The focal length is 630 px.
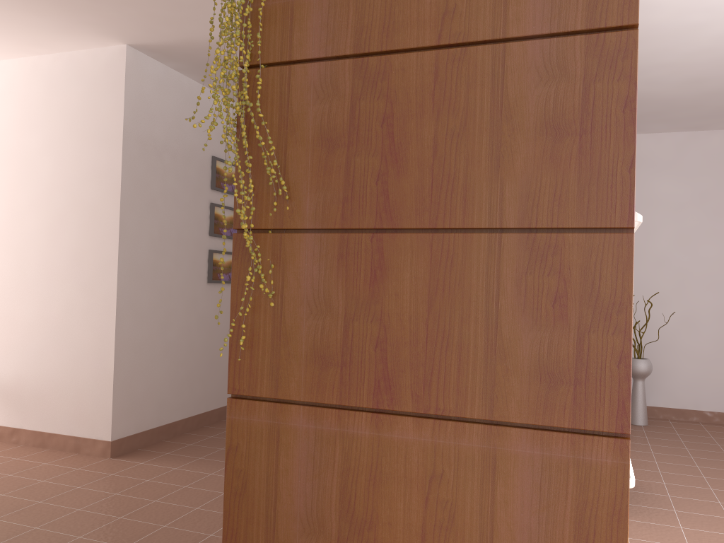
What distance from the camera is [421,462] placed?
1.35 meters

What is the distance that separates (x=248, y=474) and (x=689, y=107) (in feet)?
15.0

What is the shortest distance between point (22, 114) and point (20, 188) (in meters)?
0.48

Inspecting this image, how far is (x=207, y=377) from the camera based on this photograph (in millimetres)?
4690

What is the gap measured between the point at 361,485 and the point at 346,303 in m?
0.40

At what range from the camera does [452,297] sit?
1337 mm

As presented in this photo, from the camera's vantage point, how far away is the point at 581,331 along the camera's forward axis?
1.25 meters

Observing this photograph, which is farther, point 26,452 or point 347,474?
point 26,452

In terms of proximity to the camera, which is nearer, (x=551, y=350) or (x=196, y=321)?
(x=551, y=350)

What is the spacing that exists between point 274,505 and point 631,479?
101cm

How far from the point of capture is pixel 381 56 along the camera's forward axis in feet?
4.62

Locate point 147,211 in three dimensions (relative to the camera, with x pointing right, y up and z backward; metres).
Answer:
(-1.38, 0.38, -4.02)

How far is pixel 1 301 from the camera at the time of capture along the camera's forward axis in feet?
13.4

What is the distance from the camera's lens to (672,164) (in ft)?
18.0

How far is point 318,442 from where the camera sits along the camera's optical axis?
143 cm

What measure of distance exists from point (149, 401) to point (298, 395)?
2.95 m

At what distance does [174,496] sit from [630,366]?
8.42 ft

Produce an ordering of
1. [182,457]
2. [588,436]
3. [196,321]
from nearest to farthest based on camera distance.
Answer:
[588,436]
[182,457]
[196,321]

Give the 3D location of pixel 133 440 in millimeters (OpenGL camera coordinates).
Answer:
(-1428, -1061, -3928)

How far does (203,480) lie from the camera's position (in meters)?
3.38

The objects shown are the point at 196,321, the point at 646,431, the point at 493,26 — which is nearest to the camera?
the point at 493,26

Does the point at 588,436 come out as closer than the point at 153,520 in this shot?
Yes

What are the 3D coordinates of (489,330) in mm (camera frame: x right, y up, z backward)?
(266, -123, -1308)
